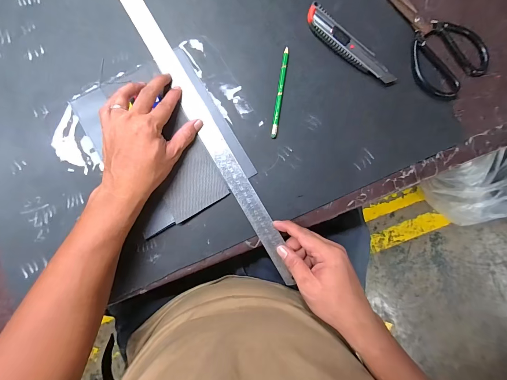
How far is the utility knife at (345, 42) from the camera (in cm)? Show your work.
Opposite edges: (308, 10), (390, 84)
True size across the line of sight ≈ 16.7 cm
Apparent size = √((390 - 308)² + (84 - 10)²) = 110 px
Focal length ≈ 260 px
Depth = focal length · true size / apparent size = 260 · 16.7 / 110 = 39.5 cm
